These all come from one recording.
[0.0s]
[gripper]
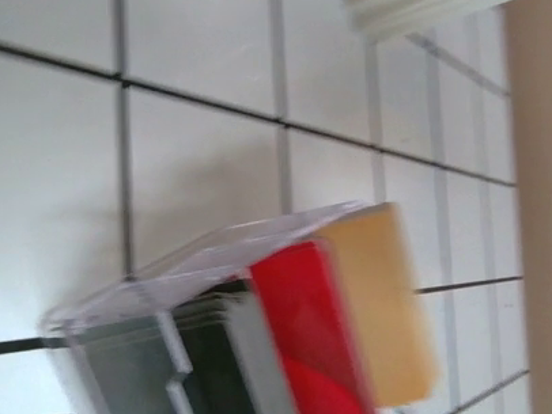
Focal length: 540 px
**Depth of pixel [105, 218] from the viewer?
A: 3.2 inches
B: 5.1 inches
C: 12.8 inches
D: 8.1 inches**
D

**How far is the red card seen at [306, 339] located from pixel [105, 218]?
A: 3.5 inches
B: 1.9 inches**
A

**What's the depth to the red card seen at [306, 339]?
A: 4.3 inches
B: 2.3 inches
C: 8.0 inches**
C

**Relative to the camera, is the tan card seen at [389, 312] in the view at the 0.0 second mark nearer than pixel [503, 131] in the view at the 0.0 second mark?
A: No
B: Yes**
B

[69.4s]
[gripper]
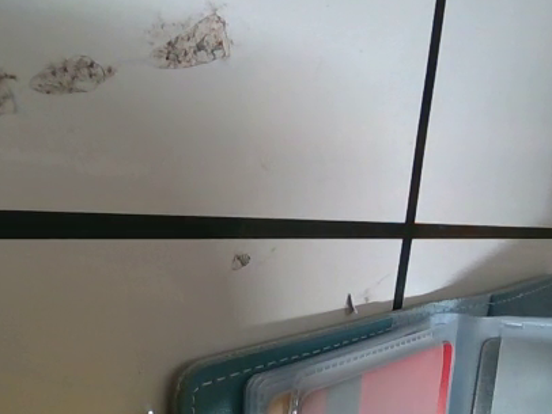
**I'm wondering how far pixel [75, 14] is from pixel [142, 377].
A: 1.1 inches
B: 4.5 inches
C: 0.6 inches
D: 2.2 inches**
D

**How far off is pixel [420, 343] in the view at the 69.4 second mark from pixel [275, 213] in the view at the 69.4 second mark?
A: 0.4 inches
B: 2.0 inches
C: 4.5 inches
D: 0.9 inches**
B

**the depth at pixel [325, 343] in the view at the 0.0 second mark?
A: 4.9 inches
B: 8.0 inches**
B

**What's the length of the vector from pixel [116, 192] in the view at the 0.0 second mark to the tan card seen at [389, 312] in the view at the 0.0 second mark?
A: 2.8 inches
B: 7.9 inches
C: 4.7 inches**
C

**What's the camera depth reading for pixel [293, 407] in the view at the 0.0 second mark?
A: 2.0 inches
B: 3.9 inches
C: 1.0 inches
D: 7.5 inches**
D

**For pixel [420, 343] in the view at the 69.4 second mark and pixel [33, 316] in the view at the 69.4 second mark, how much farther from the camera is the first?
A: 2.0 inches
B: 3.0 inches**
A

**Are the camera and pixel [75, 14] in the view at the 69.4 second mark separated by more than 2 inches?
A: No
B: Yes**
B

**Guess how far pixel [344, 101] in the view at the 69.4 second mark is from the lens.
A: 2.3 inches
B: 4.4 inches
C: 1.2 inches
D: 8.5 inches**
B

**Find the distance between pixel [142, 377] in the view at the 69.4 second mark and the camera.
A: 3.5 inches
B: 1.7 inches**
A

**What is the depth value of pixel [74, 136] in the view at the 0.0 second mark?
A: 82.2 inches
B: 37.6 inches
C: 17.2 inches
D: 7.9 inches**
D

